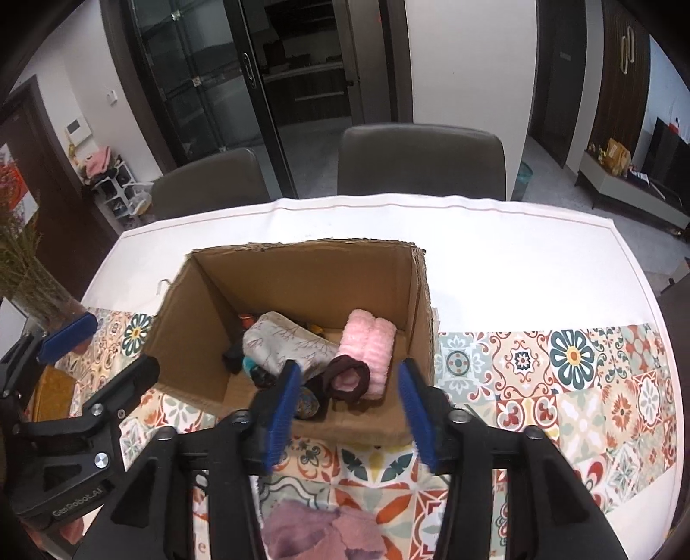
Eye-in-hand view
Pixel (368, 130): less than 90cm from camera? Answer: Yes
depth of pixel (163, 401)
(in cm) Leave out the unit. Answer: 30.4
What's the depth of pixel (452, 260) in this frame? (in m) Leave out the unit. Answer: 0.383
